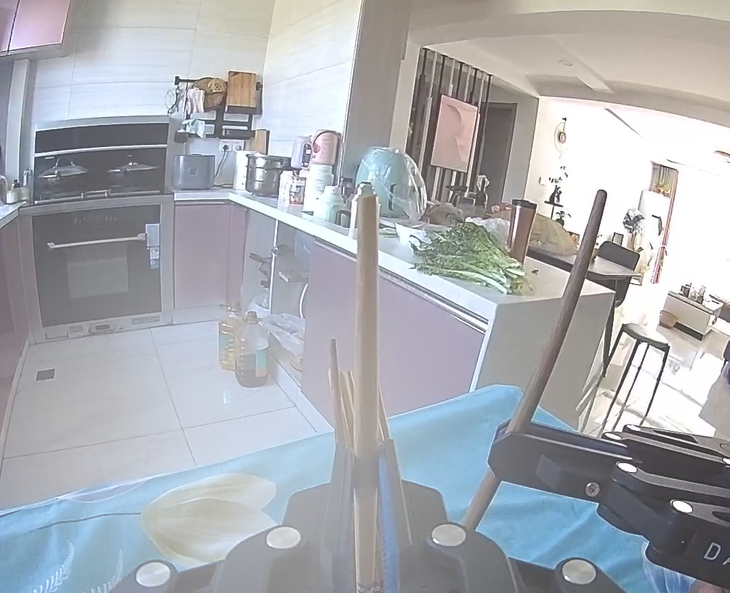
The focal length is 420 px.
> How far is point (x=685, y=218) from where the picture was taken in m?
4.20 m
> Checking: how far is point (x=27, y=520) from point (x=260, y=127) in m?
2.83 m
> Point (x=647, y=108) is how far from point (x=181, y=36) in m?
4.19 m
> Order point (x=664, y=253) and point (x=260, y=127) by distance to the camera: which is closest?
point (x=260, y=127)
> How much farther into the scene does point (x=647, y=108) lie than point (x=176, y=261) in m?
1.10 m
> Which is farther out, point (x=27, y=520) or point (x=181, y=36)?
point (x=181, y=36)
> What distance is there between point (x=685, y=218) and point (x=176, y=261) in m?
5.54 m
